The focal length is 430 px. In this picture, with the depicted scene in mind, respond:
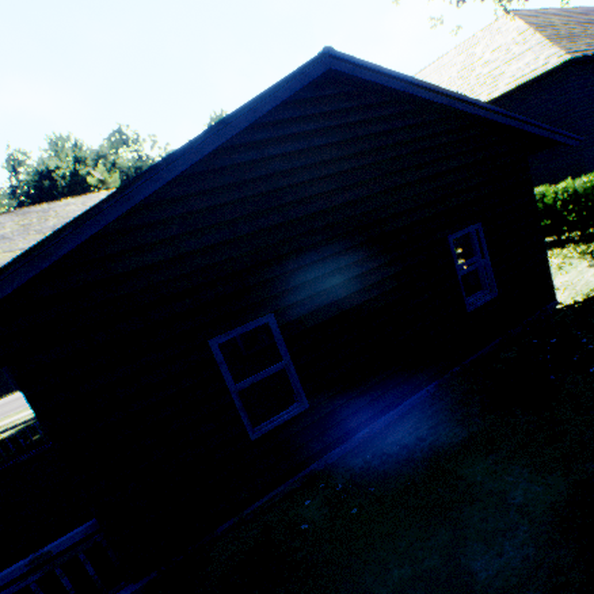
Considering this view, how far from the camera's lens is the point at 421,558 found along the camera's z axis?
3602 mm

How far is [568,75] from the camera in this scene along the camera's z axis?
1728 centimetres

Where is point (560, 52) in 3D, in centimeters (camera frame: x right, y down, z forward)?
(1075, -985, 1756)

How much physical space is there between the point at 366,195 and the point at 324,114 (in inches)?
54.7

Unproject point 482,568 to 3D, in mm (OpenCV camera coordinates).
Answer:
(1571, 2308, 3295)

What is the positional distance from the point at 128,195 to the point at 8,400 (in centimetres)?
3868

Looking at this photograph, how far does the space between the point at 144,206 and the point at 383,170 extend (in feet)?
13.0

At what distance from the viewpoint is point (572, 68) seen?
57.0 feet

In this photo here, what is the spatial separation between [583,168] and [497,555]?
763 inches

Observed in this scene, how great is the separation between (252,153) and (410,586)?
18.7ft

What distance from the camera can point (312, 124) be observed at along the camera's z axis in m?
7.04

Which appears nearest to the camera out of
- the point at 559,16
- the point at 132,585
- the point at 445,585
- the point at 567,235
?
the point at 445,585

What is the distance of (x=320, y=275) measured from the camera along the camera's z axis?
6952 millimetres

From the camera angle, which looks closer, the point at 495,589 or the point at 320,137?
the point at 495,589

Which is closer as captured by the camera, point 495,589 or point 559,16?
point 495,589

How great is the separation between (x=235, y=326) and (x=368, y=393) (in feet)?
8.58

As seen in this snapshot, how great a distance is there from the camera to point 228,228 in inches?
249

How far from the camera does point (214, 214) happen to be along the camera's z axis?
6.25 metres

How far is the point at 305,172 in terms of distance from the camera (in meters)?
6.94

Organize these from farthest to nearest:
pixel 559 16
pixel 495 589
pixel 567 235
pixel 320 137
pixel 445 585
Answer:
pixel 559 16
pixel 567 235
pixel 320 137
pixel 445 585
pixel 495 589

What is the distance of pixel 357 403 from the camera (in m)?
7.14

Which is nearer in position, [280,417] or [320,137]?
[280,417]

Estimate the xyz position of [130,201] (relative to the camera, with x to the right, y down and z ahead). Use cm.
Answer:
(-181, -103, 529)
